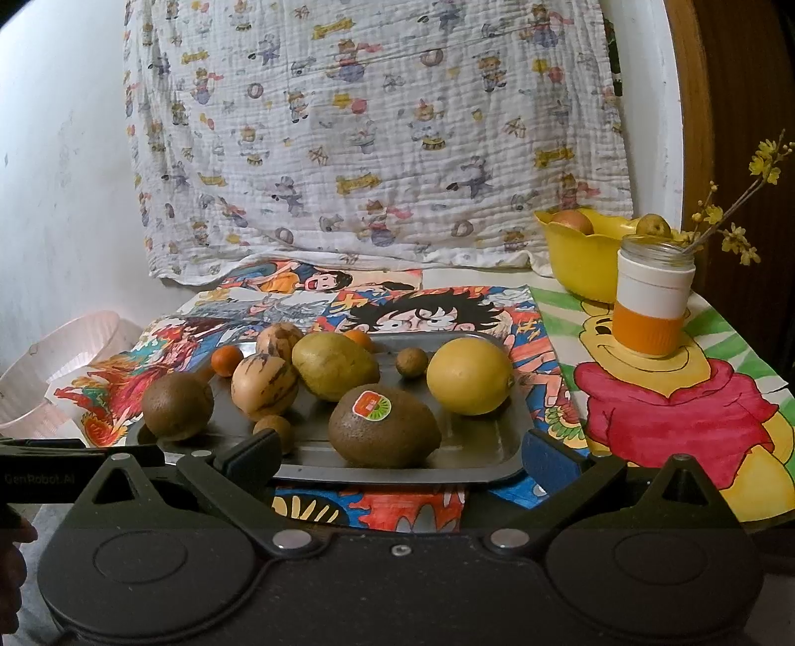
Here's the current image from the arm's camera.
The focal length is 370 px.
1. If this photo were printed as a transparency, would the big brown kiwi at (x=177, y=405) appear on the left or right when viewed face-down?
Right.
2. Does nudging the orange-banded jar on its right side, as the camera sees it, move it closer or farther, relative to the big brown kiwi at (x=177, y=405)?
Closer.
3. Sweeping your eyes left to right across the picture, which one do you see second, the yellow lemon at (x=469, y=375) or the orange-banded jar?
The orange-banded jar.
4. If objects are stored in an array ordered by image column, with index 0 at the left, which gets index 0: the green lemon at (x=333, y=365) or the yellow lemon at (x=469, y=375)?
The green lemon.
